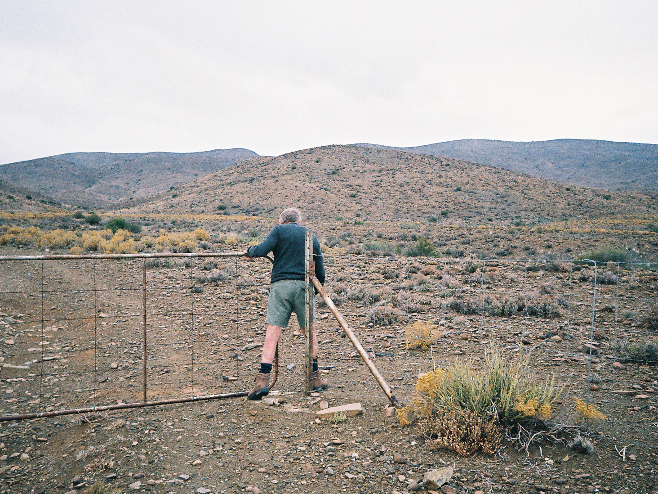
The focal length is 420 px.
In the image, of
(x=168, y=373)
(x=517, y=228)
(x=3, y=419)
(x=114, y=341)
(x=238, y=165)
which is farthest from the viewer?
(x=238, y=165)

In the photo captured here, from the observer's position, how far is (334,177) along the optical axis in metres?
64.3

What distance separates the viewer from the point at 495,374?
4.58 m

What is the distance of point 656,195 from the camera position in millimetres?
67251

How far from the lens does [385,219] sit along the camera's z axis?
154 feet

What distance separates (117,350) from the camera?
722 centimetres

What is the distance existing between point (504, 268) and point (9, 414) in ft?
47.2

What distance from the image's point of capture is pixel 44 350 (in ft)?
23.1

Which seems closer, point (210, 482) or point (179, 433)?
point (210, 482)

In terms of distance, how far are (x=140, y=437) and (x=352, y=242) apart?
68.6 ft

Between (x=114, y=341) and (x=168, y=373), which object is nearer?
(x=168, y=373)

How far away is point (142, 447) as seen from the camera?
14.0 feet

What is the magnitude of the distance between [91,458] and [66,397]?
6.11 ft

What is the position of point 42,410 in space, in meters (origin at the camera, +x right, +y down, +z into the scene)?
(-3.50, 1.99, 5.13)

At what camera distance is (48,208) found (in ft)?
173

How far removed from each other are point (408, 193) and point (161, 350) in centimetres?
5141

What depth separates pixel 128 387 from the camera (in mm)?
5870

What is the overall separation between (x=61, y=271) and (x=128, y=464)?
1145 centimetres

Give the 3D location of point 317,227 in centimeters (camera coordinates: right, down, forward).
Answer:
(-97, -169, 3593)

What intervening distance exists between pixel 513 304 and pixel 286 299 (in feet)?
21.1

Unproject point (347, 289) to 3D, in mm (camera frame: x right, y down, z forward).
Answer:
(488, 1133, 11084)

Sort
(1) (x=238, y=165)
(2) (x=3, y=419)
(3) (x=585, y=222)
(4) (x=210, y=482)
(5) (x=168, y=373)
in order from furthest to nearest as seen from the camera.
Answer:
(1) (x=238, y=165) → (3) (x=585, y=222) → (5) (x=168, y=373) → (2) (x=3, y=419) → (4) (x=210, y=482)

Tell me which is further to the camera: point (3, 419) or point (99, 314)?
point (99, 314)
